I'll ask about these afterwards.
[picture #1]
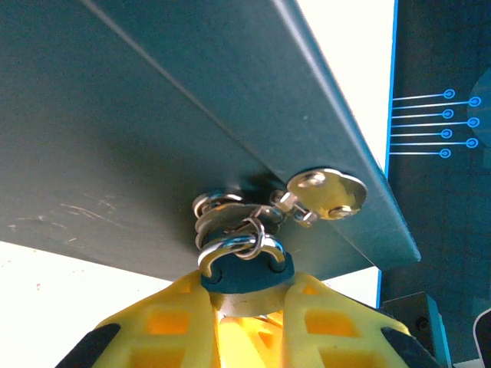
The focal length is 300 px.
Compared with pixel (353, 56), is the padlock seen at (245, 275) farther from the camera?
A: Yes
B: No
B
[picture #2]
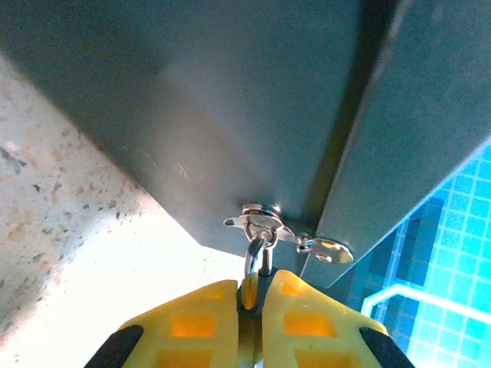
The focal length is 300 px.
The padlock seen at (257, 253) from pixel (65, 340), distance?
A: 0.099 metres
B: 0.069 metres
B
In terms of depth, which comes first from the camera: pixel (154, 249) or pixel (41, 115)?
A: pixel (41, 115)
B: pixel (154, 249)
A
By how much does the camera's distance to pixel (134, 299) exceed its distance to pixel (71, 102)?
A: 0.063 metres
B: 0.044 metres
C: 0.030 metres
A
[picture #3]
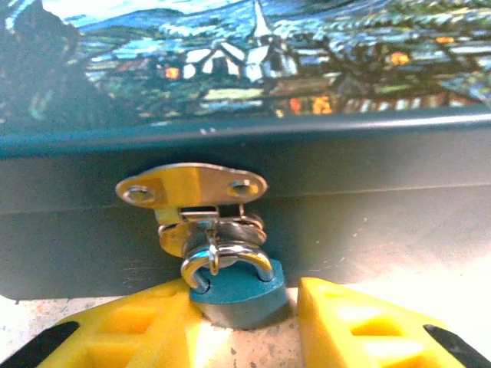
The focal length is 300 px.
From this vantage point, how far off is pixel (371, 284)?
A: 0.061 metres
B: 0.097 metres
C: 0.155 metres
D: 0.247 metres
B
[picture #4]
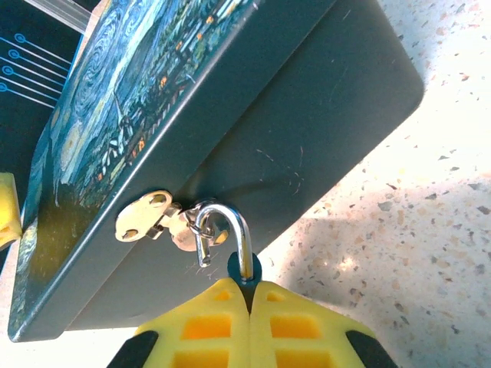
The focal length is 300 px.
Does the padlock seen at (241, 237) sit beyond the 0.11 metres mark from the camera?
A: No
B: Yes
A
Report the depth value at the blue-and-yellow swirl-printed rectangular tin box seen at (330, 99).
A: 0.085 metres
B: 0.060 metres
A
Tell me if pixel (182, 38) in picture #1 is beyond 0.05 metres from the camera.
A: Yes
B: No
B
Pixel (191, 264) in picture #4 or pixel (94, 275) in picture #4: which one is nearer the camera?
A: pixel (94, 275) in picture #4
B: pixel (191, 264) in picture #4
A
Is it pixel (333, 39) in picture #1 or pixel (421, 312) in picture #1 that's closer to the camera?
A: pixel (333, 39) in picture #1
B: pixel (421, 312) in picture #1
B
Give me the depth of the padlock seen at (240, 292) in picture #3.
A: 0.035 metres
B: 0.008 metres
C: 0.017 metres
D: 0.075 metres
D
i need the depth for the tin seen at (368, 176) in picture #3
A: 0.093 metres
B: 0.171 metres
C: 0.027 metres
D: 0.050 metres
D
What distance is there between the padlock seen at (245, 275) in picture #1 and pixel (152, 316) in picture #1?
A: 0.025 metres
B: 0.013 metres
A
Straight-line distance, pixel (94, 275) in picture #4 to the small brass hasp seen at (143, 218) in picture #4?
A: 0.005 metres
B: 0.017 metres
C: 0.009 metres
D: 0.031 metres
D
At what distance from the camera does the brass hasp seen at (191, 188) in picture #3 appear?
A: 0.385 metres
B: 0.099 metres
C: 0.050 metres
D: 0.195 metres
C
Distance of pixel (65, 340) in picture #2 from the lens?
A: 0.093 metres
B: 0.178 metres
A
